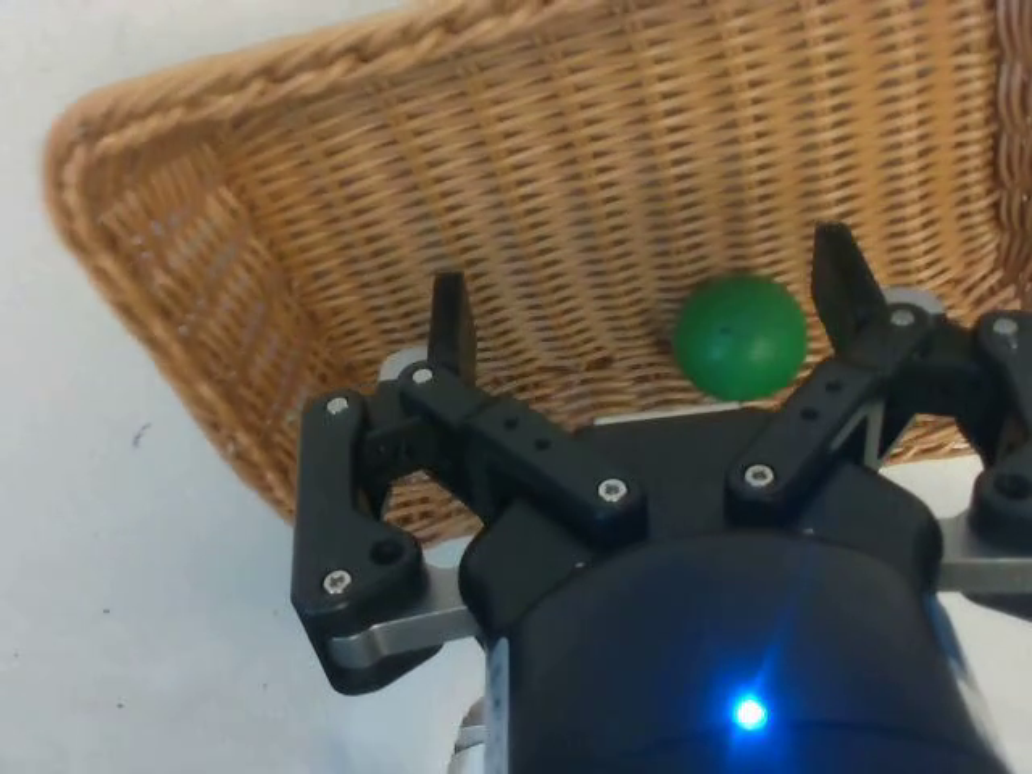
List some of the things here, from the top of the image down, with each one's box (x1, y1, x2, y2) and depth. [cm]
- brown wicker basket: [45, 0, 1032, 518], 32.8 cm
- green ball: [674, 276, 808, 400], 32.2 cm

